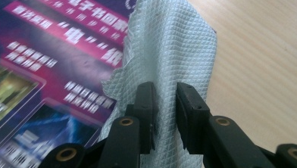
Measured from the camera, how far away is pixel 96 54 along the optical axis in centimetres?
11.9

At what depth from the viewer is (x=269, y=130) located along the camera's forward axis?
0.14 meters

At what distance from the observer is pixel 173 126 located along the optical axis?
3.27 inches

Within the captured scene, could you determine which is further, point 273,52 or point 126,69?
point 273,52

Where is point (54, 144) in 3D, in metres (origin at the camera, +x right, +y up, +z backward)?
(-0.056, -0.036, -0.098)

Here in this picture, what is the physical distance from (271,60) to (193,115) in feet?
0.47

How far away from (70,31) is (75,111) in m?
0.06

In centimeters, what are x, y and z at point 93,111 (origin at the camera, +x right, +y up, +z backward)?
(-3.6, -1.8, -10.7)

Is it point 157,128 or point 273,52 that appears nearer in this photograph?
point 157,128

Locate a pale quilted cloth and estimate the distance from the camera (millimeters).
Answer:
(170,51), 93 millimeters

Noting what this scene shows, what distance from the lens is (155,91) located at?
87mm

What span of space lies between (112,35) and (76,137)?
7.6cm

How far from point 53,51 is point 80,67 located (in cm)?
2.2

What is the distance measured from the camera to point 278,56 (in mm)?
165

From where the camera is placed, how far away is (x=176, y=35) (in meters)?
0.10

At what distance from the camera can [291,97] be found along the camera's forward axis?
0.499ft

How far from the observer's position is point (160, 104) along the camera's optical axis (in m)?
0.08

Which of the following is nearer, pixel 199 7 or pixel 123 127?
pixel 123 127
